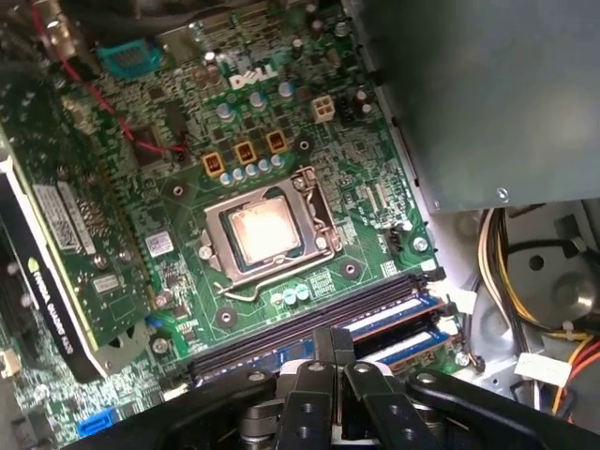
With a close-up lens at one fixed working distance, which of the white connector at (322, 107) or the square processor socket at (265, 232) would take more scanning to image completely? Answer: the square processor socket
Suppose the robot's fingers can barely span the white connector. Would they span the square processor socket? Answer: no
